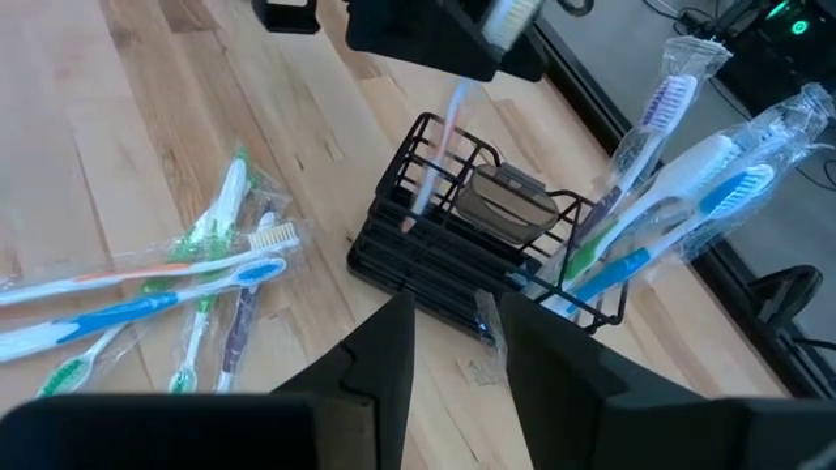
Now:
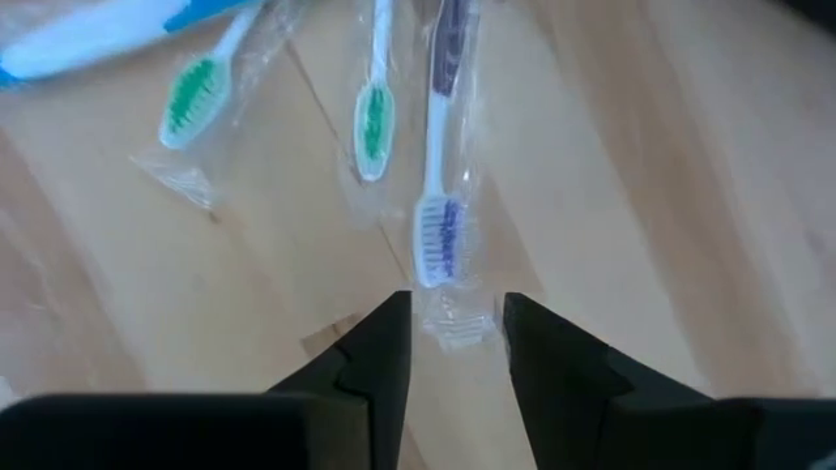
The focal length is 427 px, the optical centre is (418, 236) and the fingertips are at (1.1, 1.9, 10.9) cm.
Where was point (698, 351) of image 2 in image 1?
out of view
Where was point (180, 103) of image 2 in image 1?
[51, 386]
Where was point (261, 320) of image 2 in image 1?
out of view
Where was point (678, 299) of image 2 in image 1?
out of view
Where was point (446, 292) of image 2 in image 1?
out of view
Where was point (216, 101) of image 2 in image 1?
[76, 382]
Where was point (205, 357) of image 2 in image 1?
out of view
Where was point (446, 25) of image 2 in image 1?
[233, 333]
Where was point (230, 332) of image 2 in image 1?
out of view
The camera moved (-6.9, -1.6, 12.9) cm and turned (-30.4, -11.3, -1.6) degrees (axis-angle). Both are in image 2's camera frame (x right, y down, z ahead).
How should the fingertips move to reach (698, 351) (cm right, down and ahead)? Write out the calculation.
Match in image 1: out of view, so can't triangulate
Depth: about 16.4 cm
Right of the camera: about 10.9 cm
Down from the camera: about 4.5 cm
From the fingertips = (right, down, depth) - fingertips = (10.9, 4.5, 16.4) - (1.1, 1.9, 10.9) = (9.8, 2.6, 5.5) cm
If I closed now, would that point be between the fingertips? no
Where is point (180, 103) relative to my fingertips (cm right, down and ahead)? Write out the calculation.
Match in image 1: (51, 386)
Lens distortion: small, but the parallax is too slight for a reliable depth
Depth: about 12.4 cm
Right of the camera = (x - centre x) * depth / focal length = (180 - 418) * 12.4 / 427 = -6.9 cm
Down from the camera = (y - centre y) * depth / focal length = (103 - 236) * 12.4 / 427 = -3.9 cm
From the fingertips = (right, down, depth) - fingertips = (-6.9, -3.9, 12.4) - (1.1, 1.9, 10.9) = (-8.0, -5.8, 1.5) cm
If I closed now, would that point be between the fingertips? no
